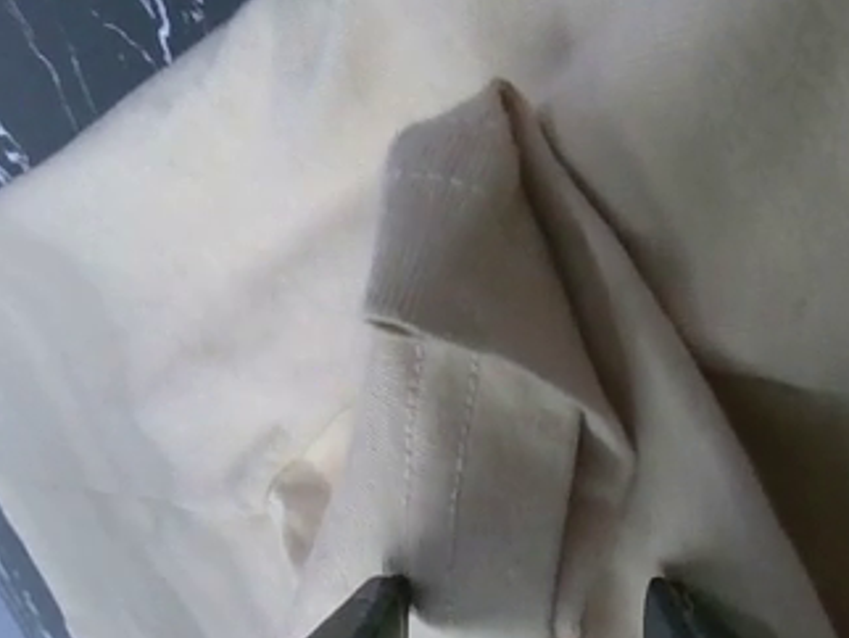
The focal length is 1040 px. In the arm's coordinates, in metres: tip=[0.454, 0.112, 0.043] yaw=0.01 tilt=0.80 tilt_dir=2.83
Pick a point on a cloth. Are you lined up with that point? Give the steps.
Cloth: pixel (808, 320)
Where the gripper would land if lowered straight down: (522, 596)
Error right in the image ~ 0.030 m
Error up in the image ~ 0.051 m
Image right, in the arm's axes = (cos(yaw), sin(yaw)) = (cos(0.01), sin(0.01)) = (1.000, 0.010)
Image up, in the arm's axes = (-sin(yaw), cos(yaw)) = (-0.010, 1.000)
Move = error right * image right + error up * image up = 0.030 * (1.000, 0.010) + 0.051 * (-0.010, 1.000) = (0.029, 0.051) m
New position = tip + move = (0.454, 0.112) + (0.029, 0.051) = (0.483, 0.163) m
Distance to move = sqrt(0.029**2 + 0.051**2) = 0.059 m
Lined up (within 0.02 m)? 0.059 >= 0.02, so no
